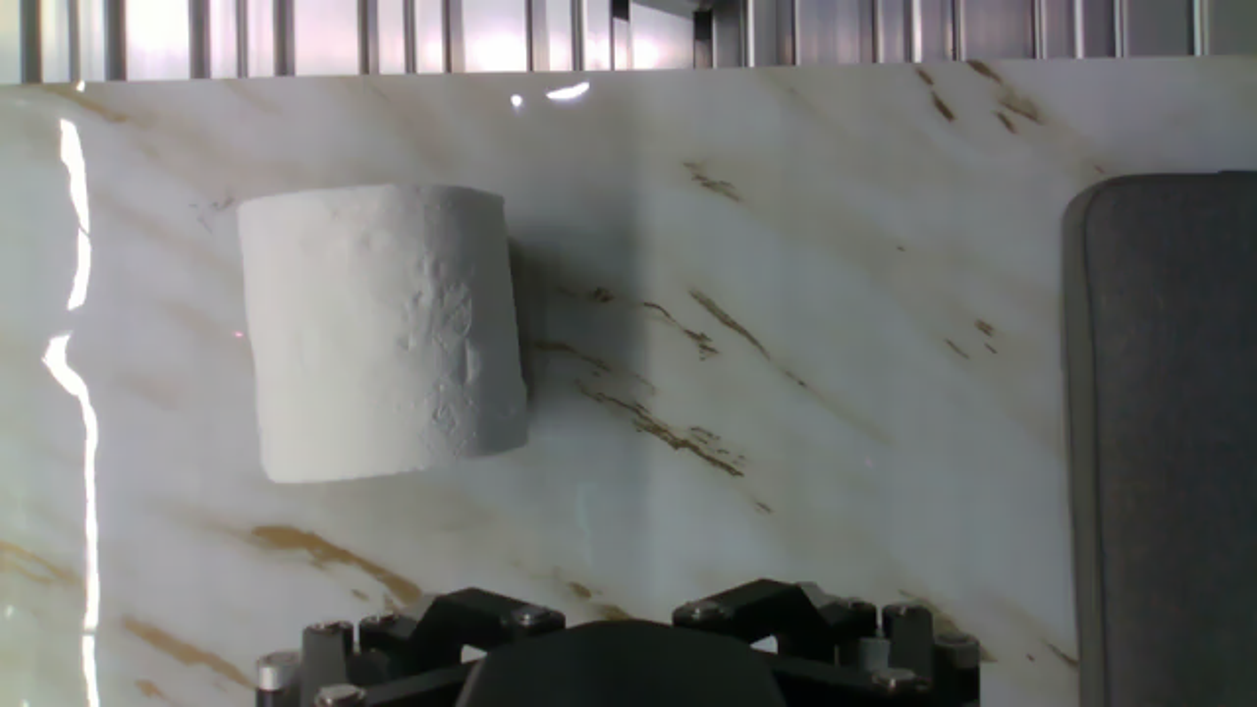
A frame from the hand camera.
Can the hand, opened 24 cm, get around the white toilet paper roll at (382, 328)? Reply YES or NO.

YES.

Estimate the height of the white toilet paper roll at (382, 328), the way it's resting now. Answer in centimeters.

The white toilet paper roll at (382, 328) rises 10.2 cm from the table.

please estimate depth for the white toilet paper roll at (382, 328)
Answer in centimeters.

The white toilet paper roll at (382, 328) is at a depth of 32.4 cm.

